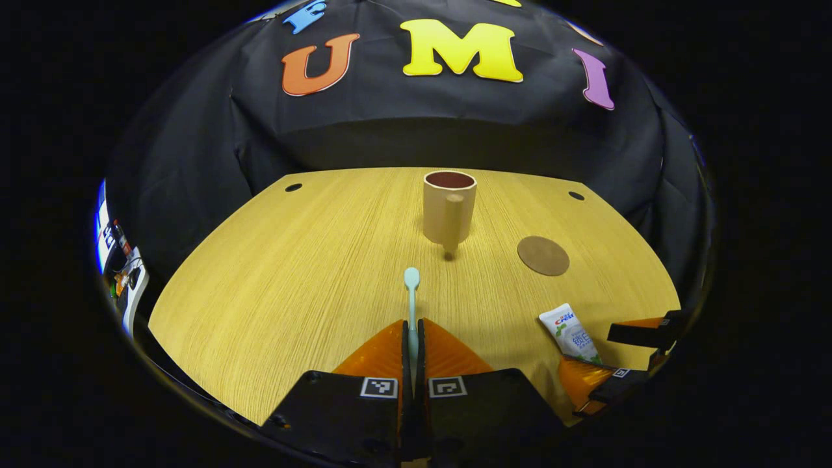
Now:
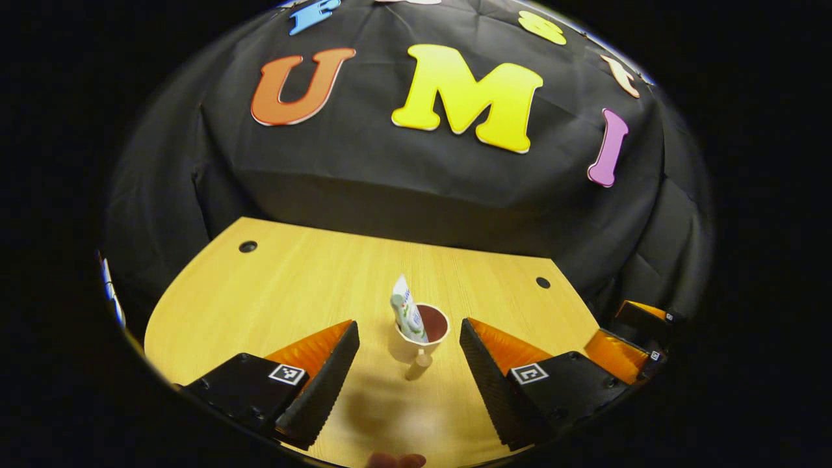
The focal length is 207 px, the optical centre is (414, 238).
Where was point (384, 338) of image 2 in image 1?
[419, 223]
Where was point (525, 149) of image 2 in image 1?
[520, 79]
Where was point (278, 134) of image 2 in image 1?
[310, 100]
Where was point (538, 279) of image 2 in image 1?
[571, 193]
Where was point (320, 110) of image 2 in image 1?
[343, 77]
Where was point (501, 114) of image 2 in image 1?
[489, 57]
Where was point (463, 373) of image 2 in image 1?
[502, 251]
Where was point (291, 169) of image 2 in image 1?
[327, 123]
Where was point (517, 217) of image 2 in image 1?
[534, 137]
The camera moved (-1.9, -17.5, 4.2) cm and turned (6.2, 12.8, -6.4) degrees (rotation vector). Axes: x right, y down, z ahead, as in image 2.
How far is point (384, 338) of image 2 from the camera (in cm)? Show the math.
Same point in image 1: (419, 223)
Lens distortion: too large to triangulate
Depth by eye ≈ 29.5 cm
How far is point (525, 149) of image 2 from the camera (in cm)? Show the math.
Same point in image 1: (520, 79)
Lens distortion: too large to triangulate
Depth by eye ≈ 41.5 cm
